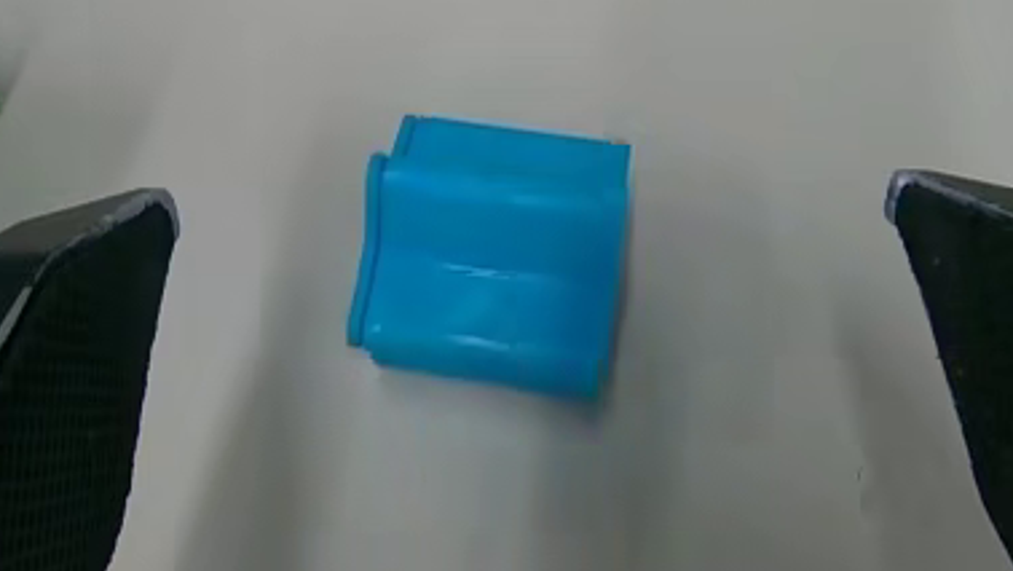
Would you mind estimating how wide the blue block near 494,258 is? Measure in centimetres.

3.2 cm

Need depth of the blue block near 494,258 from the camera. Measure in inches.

5.0 in

